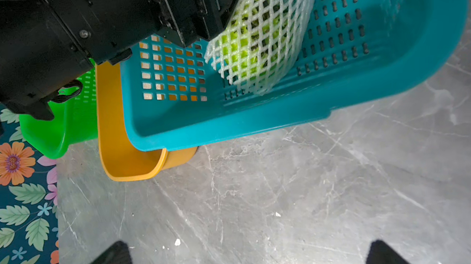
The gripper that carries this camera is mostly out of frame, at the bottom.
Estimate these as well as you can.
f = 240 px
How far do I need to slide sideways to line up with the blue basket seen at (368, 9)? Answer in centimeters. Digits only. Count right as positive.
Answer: 10.8
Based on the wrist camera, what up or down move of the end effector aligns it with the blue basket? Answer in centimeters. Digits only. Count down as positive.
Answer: -7.3
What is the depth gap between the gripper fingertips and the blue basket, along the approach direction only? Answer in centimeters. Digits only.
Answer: 16.4
